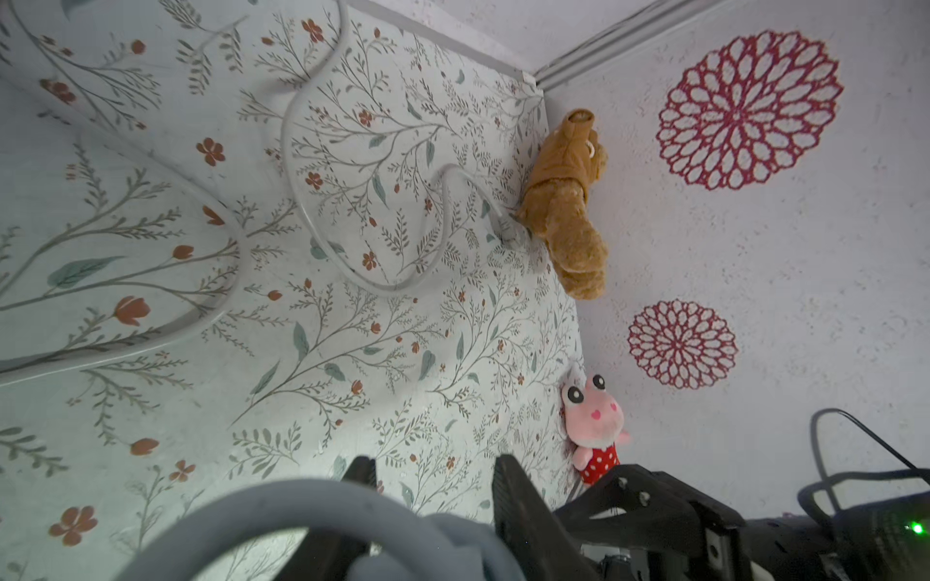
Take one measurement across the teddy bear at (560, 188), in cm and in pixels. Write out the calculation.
True span ≈ 24.3 cm
Opposite edges: (560, 124), (562, 285)
Span in the image = √((562 - 560)² + (285 - 124)²) = 161 px
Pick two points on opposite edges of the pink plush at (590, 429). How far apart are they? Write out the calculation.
True span ≈ 9.9 cm
Opposite edges: (568, 436), (623, 420)
Span in the image = √((623 - 568)² + (436 - 420)²) = 57 px
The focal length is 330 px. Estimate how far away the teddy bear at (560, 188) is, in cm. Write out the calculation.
Distance from the camera = focal length × true span / span in the image = 330 × 24.3 / 161 = 49.8 cm
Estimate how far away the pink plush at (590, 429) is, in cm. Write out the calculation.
Distance from the camera = focal length × true span / span in the image = 330 × 9.9 / 57 = 57.3 cm
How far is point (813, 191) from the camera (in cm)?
48.5
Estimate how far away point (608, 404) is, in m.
0.581
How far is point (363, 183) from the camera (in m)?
0.305
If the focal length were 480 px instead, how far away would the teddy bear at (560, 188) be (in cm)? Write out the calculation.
Distance from the camera = focal length × true span / span in the image = 480 × 24.3 / 161 = 72.4 cm
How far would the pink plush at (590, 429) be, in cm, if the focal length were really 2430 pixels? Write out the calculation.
Distance from the camera = focal length × true span / span in the image = 2430 × 9.9 / 57 = 422.1 cm
